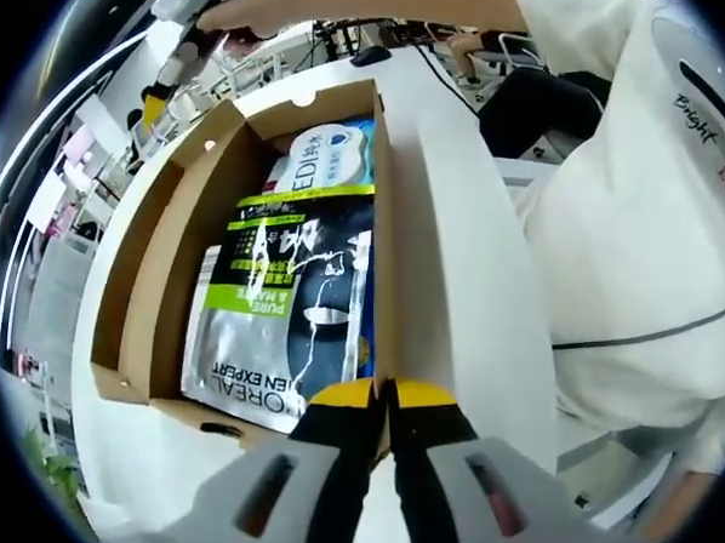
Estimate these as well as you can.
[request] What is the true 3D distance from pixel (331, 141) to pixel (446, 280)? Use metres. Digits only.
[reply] 0.154
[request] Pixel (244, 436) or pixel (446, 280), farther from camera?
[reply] pixel (446, 280)
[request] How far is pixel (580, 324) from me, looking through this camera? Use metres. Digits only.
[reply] 0.147
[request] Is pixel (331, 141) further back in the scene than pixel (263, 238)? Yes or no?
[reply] yes
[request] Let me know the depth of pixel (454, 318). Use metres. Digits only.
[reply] 0.178
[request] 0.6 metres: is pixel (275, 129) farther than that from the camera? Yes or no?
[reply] no
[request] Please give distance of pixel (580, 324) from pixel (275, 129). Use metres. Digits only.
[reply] 0.353
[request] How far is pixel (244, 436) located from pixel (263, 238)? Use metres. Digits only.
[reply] 0.127
